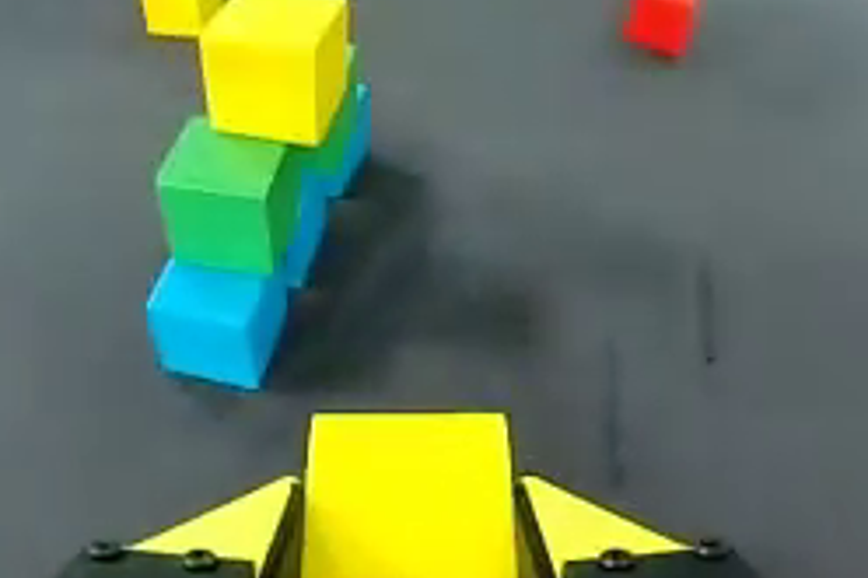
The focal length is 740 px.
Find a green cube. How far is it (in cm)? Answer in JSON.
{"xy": [229, 190], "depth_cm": 17.5}
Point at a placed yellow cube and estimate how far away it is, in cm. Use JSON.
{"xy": [407, 492], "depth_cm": 9.9}
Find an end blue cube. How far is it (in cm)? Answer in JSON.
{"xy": [215, 324], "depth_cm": 18.5}
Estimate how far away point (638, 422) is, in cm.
20.2
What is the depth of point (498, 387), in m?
0.209
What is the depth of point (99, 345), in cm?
20.8
